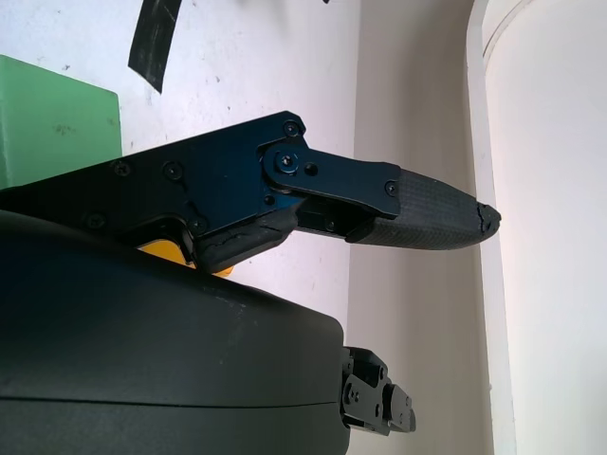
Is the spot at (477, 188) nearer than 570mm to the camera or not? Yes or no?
no

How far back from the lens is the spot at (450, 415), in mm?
822

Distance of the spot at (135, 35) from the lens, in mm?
227

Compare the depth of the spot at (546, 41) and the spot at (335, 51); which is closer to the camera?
spot at (335, 51)

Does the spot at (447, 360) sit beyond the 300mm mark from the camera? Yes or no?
yes

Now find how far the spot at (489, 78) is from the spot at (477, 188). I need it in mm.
456

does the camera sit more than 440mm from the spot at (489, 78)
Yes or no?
yes

